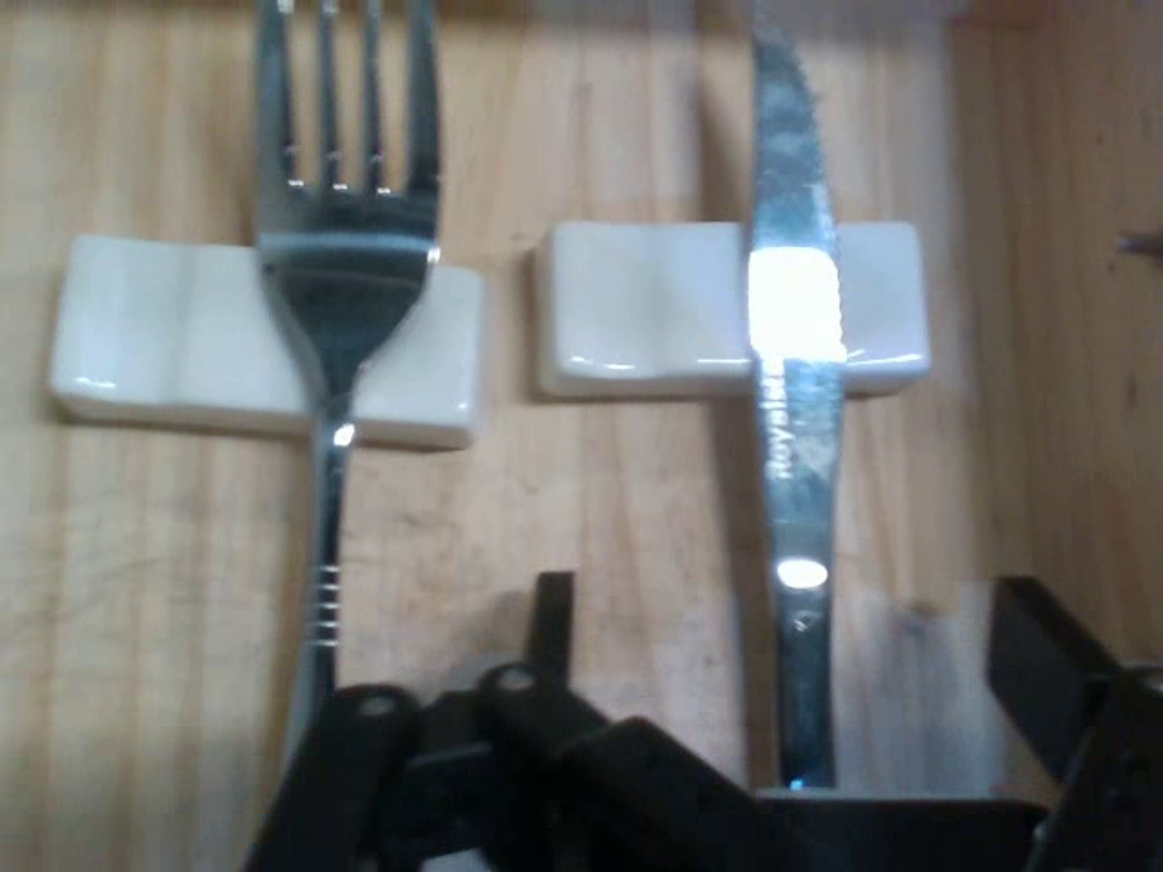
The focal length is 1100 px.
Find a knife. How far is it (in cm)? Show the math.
Position in the image: (793, 280)
Opposite edges: (756, 410), (841, 404)
Size in the image = √((841 - 756)² + (410 - 404)²) = 85 px
Physical size ≈ 1.7 cm
Distance = focal length · physical size / size in the image = 1100 · 1.7 / 85 = 22.0 cm
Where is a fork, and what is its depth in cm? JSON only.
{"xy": [349, 253], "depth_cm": 20.0}
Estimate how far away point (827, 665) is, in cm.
21.4
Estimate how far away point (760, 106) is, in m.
0.23
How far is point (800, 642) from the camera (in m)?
0.21
